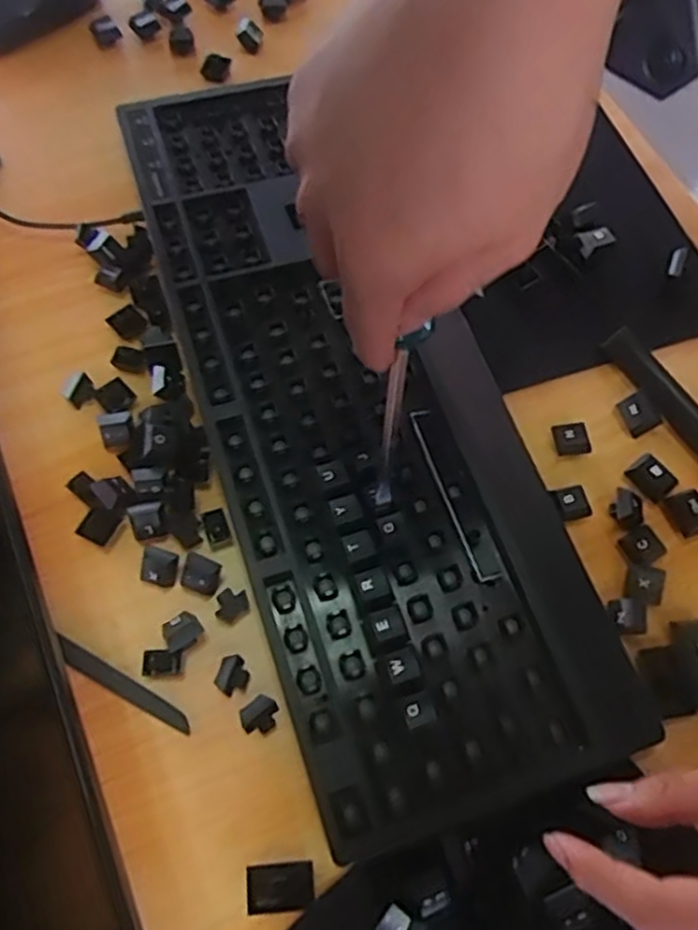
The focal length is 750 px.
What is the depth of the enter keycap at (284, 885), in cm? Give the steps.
Endpoints: (246, 889), (315, 889)
Physical size ≈ 2.8 cm
Size in pixels = 315 - 246 = 69 px
Distance from the camera = focal length × physical size / size in pixels = 750 × 2.8 / 69 = 30.4 cm
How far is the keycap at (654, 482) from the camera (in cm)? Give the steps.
Endpoints: (635, 461), (668, 495)
Physical size ≈ 2.4 cm
Size in pixels = √((668 - 635)² + (495 - 461)²) = 47 px
Distance from the camera = focal length × physical size / size in pixels = 750 × 2.4 / 47 = 38.3 cm
